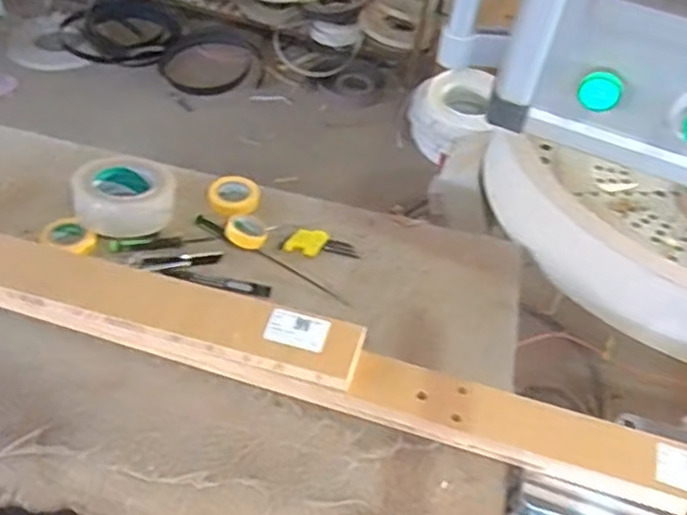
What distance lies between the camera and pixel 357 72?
2.682m

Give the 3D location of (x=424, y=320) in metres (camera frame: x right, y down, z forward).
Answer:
(0.094, 0.074, 0.803)

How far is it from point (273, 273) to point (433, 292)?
19.6 centimetres

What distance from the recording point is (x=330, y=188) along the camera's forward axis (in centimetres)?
234.4

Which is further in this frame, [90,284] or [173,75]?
[173,75]

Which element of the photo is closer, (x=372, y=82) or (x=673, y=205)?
(x=673, y=205)

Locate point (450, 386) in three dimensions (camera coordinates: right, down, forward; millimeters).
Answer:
(103, 125, 670)

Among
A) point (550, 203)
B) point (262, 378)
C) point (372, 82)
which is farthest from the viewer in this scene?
point (372, 82)

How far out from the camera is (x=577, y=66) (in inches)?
19.43

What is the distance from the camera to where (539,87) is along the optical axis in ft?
1.696

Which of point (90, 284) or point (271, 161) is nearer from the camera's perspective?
point (90, 284)

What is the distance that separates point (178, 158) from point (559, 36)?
1.992m

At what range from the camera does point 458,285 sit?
0.841 m

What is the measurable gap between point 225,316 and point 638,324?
1.664ft

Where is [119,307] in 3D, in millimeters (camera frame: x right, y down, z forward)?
(-241, 53, 724)

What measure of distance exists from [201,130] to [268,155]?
0.263 m

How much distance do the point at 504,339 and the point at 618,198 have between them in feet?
1.111

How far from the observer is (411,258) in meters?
0.869

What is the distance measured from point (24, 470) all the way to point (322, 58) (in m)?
2.345

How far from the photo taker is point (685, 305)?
0.818 metres

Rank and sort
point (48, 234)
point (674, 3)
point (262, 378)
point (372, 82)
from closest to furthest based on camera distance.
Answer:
point (674, 3), point (262, 378), point (48, 234), point (372, 82)

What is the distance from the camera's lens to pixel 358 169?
240.5 cm

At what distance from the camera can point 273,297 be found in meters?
0.796
